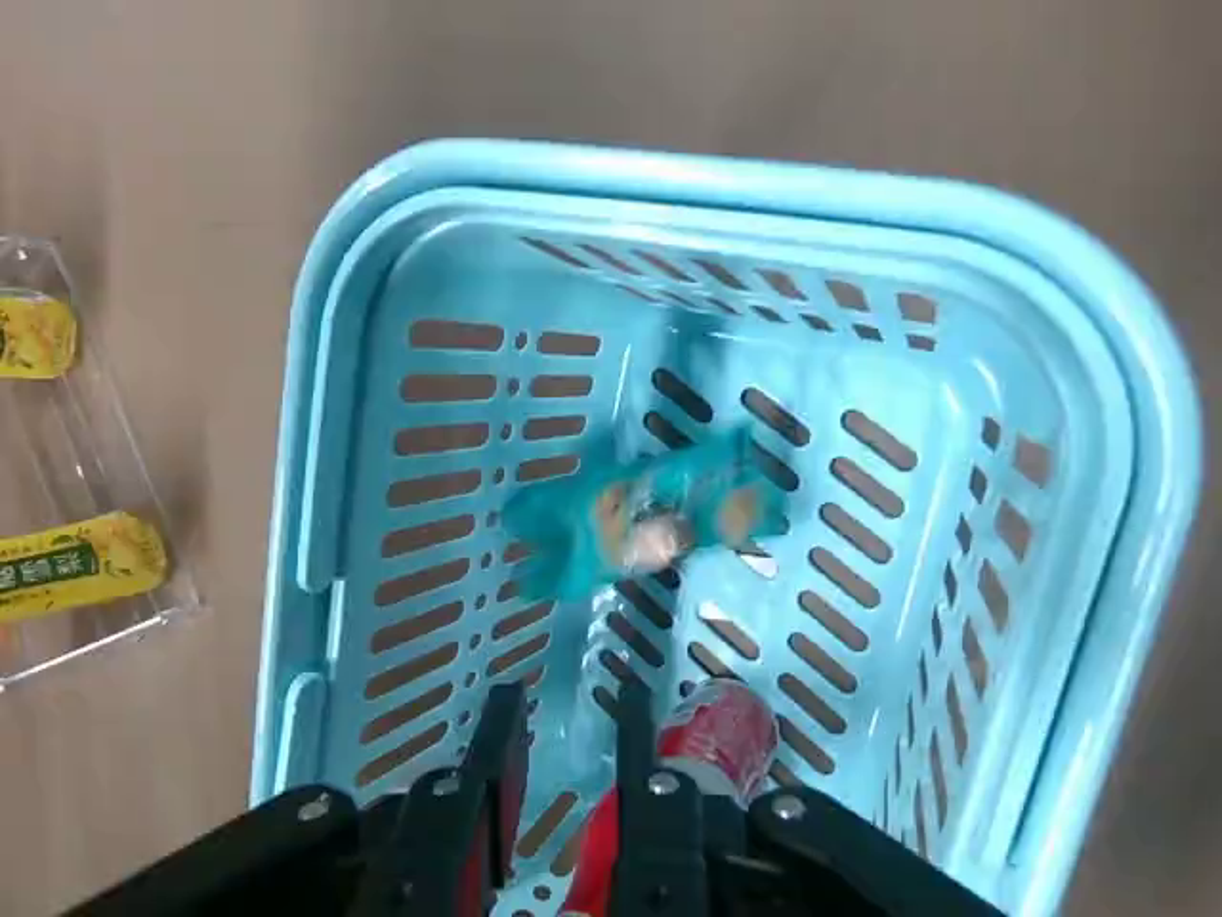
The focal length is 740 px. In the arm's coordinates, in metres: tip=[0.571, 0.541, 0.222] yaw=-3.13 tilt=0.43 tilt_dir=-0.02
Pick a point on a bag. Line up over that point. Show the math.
Bag: at (650, 516)
Going straight down, the gripper lands at: (785, 536)
Error right in the image ≈ -0.053 m
Error up in the image ≈ 0.012 m
Image right, in the arm's axes = (cos(yaw), sin(yaw)) = (cos(-3.13), sin(-3.13)) = (-1.000, -0.012)
Image up, in the arm's axes = (-sin(yaw), cos(yaw)) = (0.012, -1.000)
Move = error right × image right + error up × image up = -0.053 × (-1.000, -0.012) + 0.012 × (0.012, -1.000) = (0.053, -0.011) m
Goal = tip + move = (0.571, 0.541) + (0.053, -0.011) = (0.624, 0.530) m
Distance to move = √(0.053² + (-0.011)²) = 0.054 m
Lined up already (within 0.02 m)? 0.054 ≥ 0.02, so no
